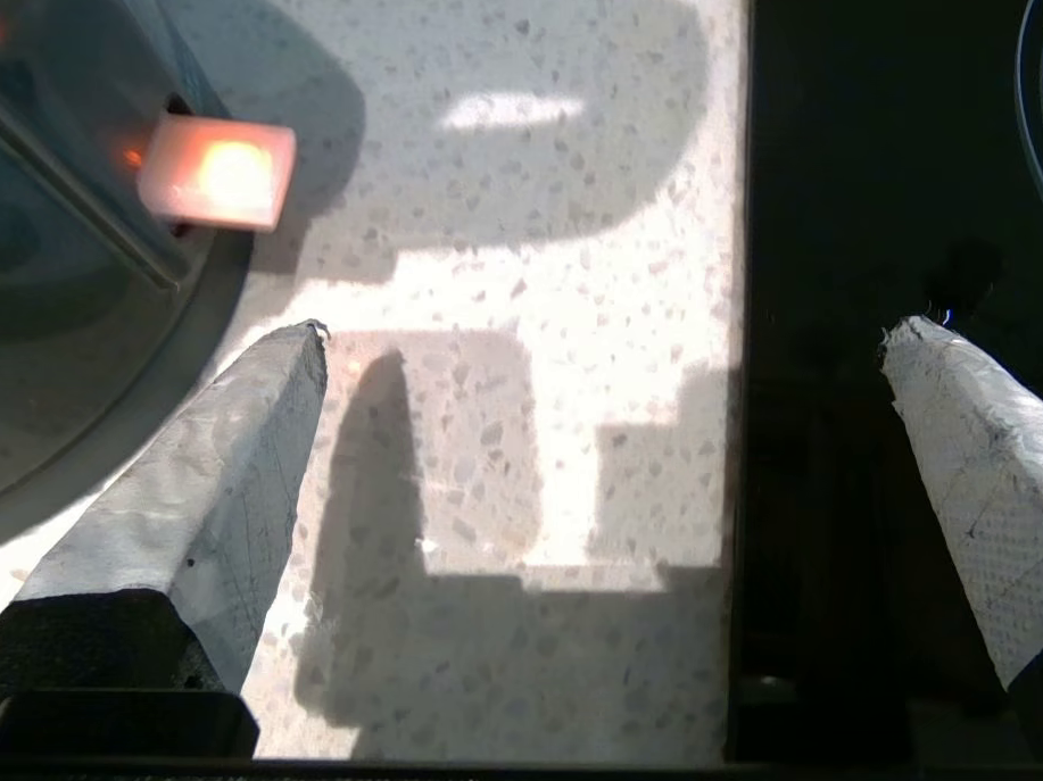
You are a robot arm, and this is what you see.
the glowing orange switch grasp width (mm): 25
